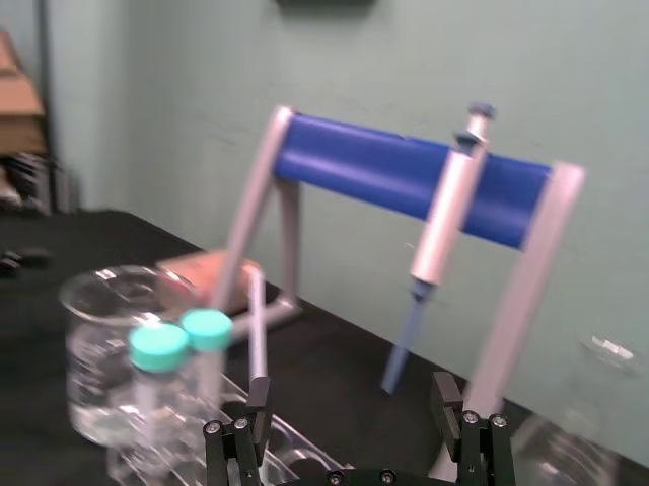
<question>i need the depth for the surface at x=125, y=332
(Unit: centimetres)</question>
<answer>Around 27.2cm.</answer>
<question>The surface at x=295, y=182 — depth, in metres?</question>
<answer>The depth is 0.471m.</answer>
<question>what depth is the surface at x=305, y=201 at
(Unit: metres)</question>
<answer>Depth: 0.914m.</answer>
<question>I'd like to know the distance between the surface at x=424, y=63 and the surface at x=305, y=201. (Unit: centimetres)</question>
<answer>~37.7cm</answer>
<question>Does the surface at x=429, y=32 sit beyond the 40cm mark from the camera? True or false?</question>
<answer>True</answer>
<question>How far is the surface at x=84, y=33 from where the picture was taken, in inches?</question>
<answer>The surface at x=84, y=33 sits about 54.7in away.</answer>
